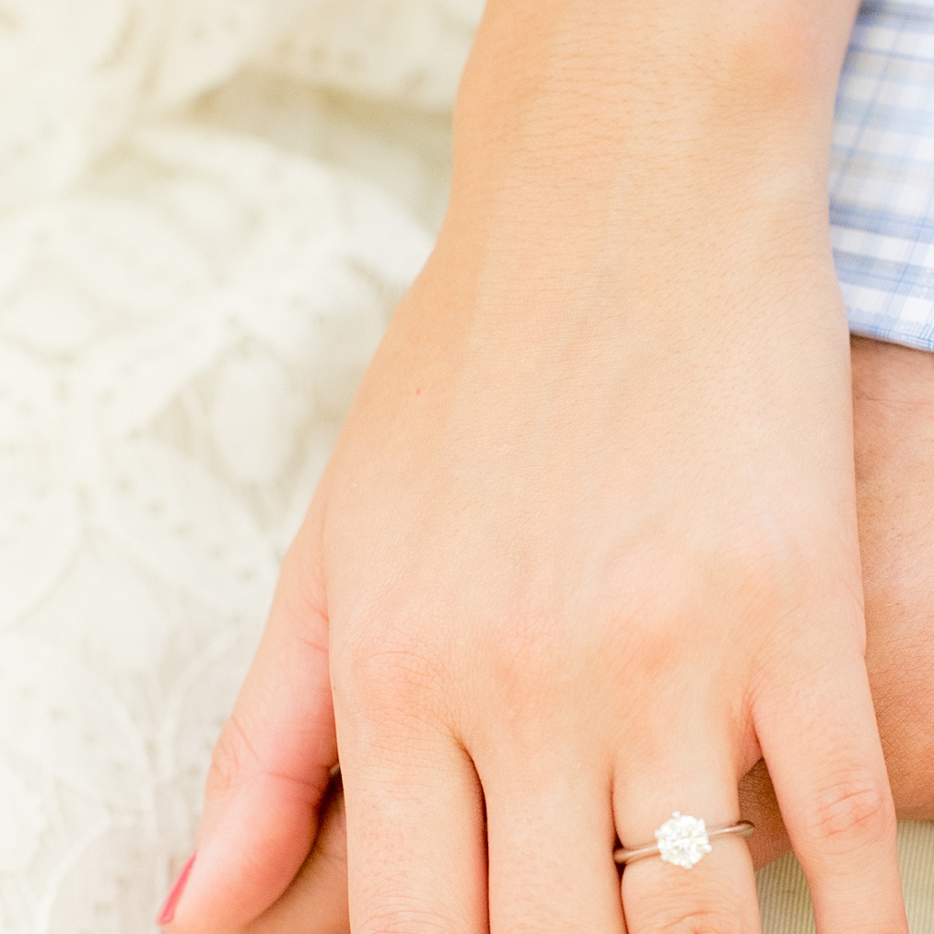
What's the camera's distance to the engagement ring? About 29.8 centimetres from the camera.
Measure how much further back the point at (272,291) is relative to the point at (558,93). It's 5.5 centimetres farther away.
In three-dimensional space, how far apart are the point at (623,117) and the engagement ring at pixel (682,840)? I get 11.0 centimetres.
